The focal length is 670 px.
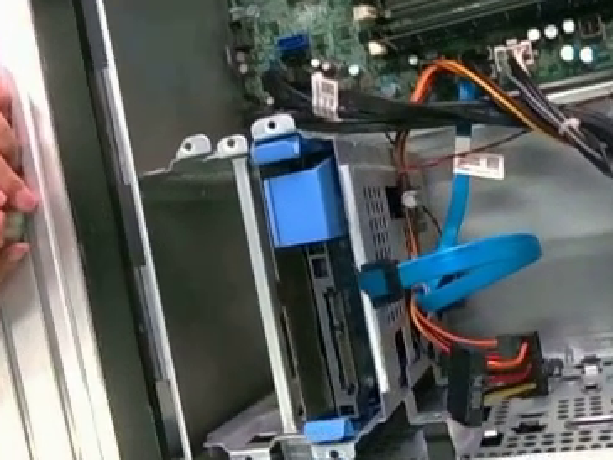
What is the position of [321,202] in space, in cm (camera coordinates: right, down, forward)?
(0.6, -1.0, 24.5)

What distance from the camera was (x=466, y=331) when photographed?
0.386 metres

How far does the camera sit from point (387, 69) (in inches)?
14.69

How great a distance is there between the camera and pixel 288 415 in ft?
0.852

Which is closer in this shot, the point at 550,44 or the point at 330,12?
the point at 550,44

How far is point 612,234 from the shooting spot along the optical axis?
0.350m

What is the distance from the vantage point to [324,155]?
0.263 metres

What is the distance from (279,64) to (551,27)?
157 mm

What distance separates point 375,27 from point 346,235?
0.158m

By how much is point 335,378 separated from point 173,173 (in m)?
0.105

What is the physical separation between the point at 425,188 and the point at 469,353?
0.598ft

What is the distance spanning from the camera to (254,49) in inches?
15.93

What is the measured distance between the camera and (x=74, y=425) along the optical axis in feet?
1.655

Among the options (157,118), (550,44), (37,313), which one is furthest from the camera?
(37,313)

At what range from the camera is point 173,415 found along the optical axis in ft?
0.872

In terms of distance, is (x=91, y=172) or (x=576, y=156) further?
(x=576, y=156)

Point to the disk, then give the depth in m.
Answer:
(331, 308), 0.251 m

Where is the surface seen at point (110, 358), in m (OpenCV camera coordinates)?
(-0.074, 0.049, 0.265)
